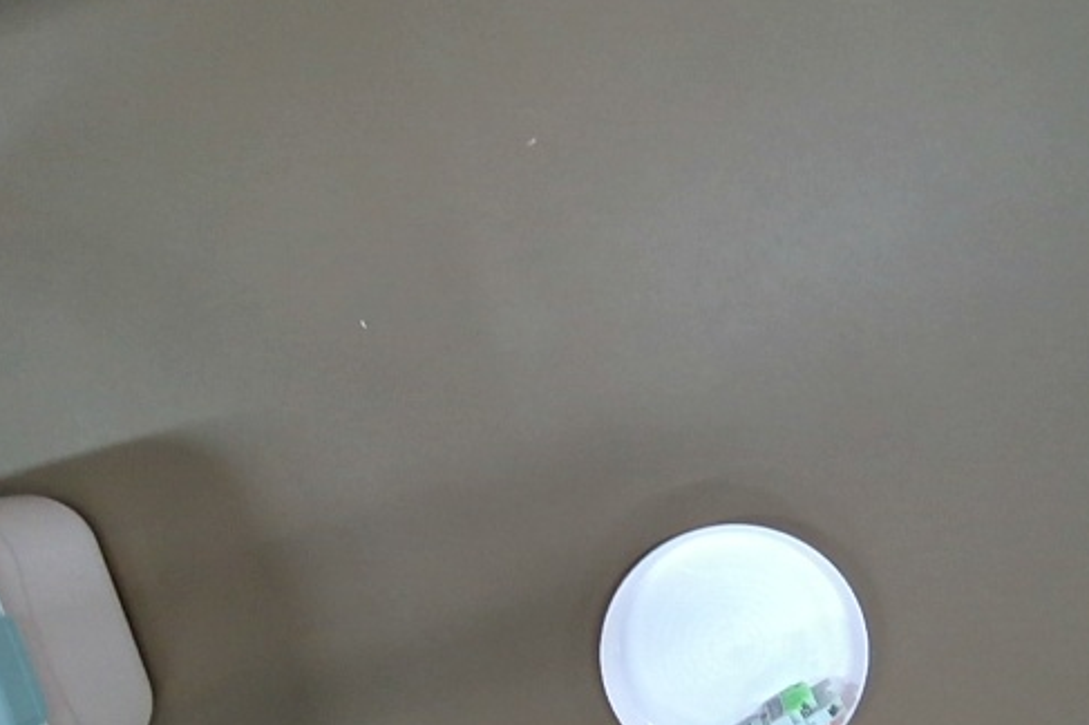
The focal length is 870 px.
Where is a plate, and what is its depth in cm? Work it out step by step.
Pixel: (734, 611)
Edges: (600, 653), (866, 653)
Size in pixels = 866 - 600 = 266 px
True size ≈ 18.5 cm
Depth = focal length × true size / size in pixels = 870 × 18.5 / 266 = 60.5 cm
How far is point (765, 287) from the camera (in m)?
0.584
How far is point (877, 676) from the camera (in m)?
0.615
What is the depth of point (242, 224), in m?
0.583
